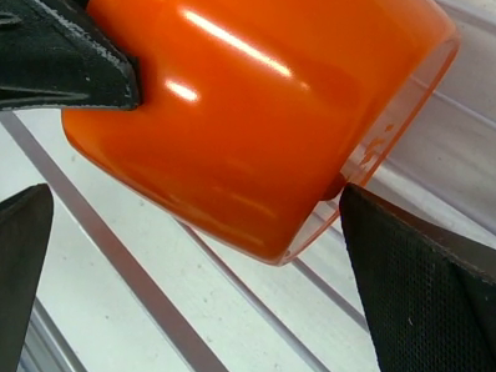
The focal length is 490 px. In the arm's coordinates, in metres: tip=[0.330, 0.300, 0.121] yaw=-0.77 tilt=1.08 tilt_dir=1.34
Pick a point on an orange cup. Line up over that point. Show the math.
Orange cup: at (290, 54)
Going straight down, the gripper lands at: (192, 182)
Offset right in the image ≈ 0.044 m
Offset up in the image ≈ 0.035 m
Image right, in the arm's axes = (cos(yaw), sin(yaw)) = (cos(-0.77), sin(-0.77)) = (0.718, -0.696)
Image up, in the arm's axes = (-sin(yaw), cos(yaw)) = (0.696, 0.718)
Move = offset right * image right + offset up * image up = 0.044 * (0.718, -0.696) + 0.035 * (0.696, 0.718) = (0.056, -0.005) m
Target = tip + move = (0.330, 0.300) + (0.056, -0.005) = (0.386, 0.295) m
Distance to move = sqrt(0.056^2 + (-0.005)^2) = 0.056 m
Lined up to begin with (within 0.02 m)? 0.056 >= 0.02, so no
